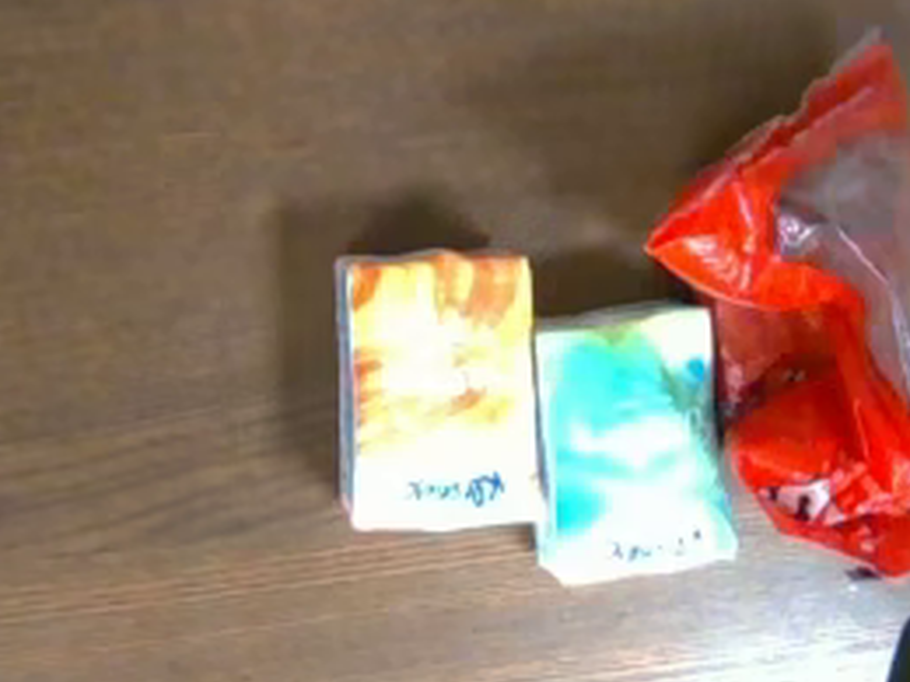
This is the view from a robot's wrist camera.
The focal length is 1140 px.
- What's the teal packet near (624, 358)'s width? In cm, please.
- 5 centimetres.
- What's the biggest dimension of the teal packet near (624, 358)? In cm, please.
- 7 centimetres.
